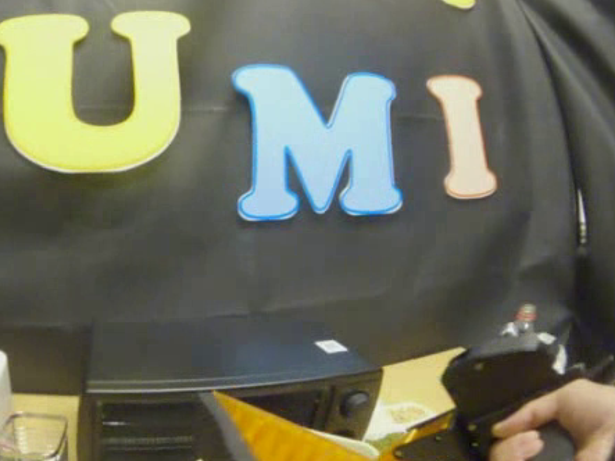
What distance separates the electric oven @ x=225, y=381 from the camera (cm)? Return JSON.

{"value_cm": 45.5}

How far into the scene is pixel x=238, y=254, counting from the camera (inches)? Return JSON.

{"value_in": 30.7}

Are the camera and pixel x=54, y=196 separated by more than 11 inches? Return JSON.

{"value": true}

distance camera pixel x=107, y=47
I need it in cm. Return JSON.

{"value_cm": 64.0}

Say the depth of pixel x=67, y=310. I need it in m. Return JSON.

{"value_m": 0.648}

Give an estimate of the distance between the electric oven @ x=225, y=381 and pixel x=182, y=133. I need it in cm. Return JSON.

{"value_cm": 46.6}

